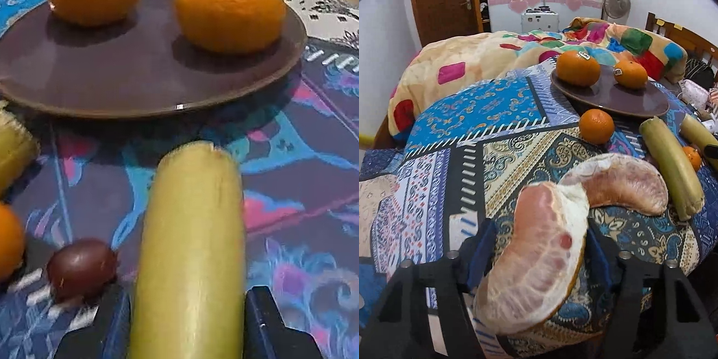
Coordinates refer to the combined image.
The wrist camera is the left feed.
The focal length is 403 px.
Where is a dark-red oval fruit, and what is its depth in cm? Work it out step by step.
Position in the image: (82, 268)
Endpoints: (49, 283), (117, 257)
Span in the image = sqrt((117 - 49)**2 + (283 - 257)**2) = 73 px
True span ~ 2.6 cm
Distance = focal length * true span / span in the image = 403 * 2.6 / 73 = 14.4 cm
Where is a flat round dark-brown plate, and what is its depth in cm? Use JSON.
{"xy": [147, 65], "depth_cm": 22.5}
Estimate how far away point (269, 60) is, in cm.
20.8
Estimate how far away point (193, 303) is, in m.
0.103
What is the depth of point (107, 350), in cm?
8.7
